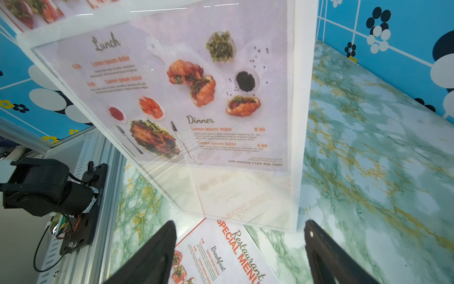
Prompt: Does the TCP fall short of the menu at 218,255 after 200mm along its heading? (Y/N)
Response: N

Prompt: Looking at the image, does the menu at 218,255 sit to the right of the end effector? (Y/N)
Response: N

